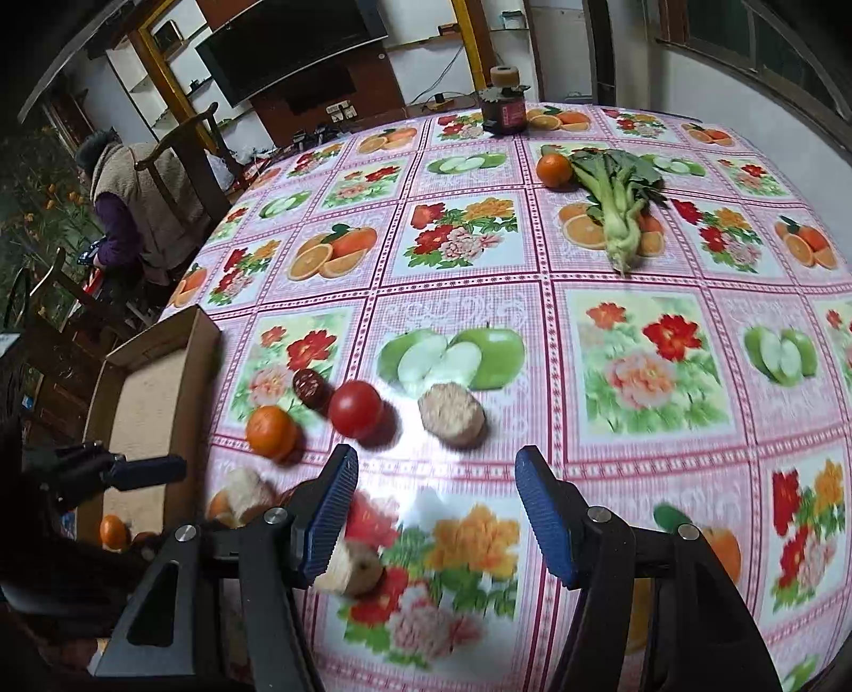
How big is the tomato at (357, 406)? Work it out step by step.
True size ≈ 3.0 cm
Opposite edges: (337, 431), (373, 387)
Size in pixels = √((373 − 337)² + (431 − 387)²) = 57 px
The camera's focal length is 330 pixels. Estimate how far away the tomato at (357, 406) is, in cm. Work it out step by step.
Distance from the camera = focal length × true size ÷ size in pixels = 330 × 3.0 ÷ 57 = 17.4 cm
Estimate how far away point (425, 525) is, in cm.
14.9
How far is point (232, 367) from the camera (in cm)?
24.2
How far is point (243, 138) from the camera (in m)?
1.86
